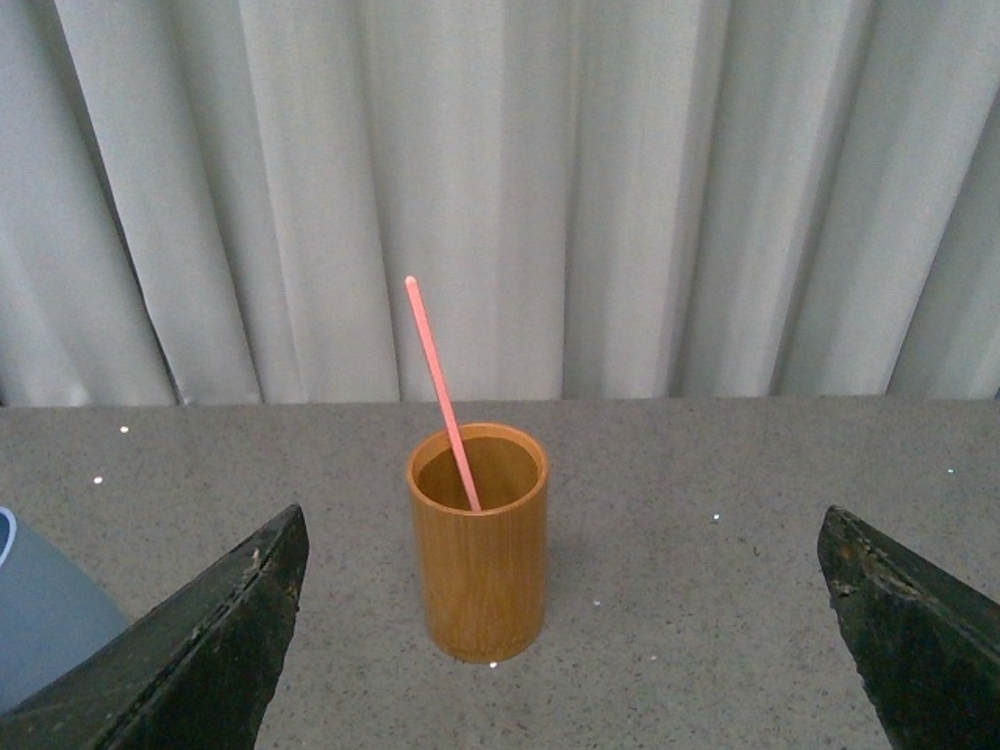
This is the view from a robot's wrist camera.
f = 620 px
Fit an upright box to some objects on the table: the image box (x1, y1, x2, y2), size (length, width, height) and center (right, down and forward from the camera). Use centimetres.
brown cup: [406, 423, 548, 662], [8.0, 7.7, 12.6], [-1.1, 10.7, 38.3] cm

